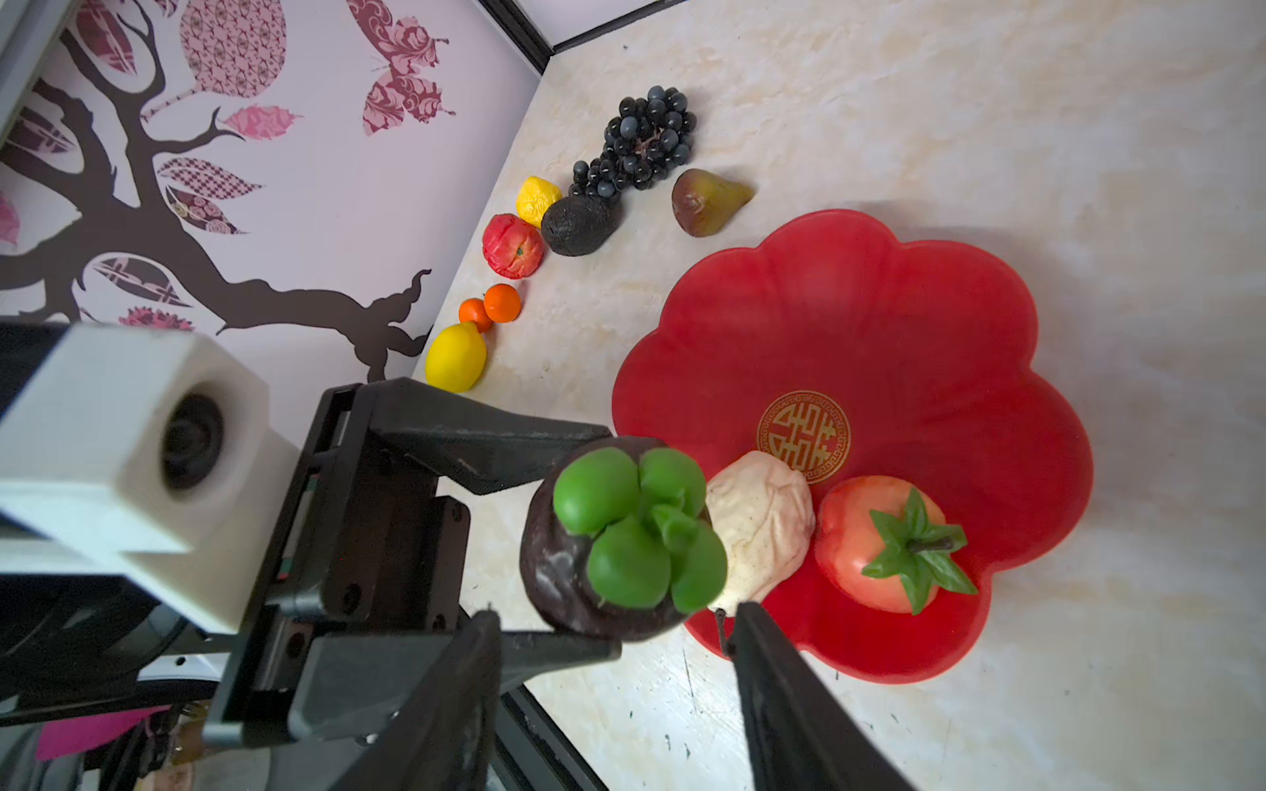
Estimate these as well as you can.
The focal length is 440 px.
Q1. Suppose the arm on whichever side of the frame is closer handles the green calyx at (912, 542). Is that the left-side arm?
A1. No

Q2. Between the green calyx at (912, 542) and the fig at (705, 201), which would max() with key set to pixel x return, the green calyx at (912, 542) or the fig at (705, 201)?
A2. The green calyx

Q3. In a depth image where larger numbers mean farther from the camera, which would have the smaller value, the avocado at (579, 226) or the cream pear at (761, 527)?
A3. The cream pear

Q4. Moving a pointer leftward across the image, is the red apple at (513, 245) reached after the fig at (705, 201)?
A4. Yes

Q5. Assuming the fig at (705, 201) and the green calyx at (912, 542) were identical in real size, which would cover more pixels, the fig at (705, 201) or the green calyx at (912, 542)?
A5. The green calyx

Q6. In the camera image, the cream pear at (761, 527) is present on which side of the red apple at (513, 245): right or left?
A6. Right

